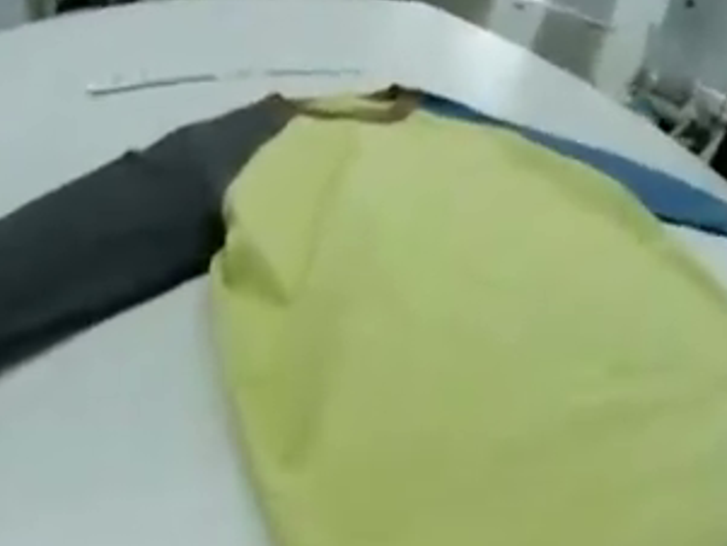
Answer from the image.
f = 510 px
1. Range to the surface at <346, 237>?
0.275 m
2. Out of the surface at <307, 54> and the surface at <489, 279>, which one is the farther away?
The surface at <307, 54>
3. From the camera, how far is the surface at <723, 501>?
0.176 m
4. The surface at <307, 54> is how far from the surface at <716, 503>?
0.590 m
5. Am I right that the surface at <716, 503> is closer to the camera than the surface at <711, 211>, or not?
Yes
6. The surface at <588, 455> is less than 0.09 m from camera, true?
No
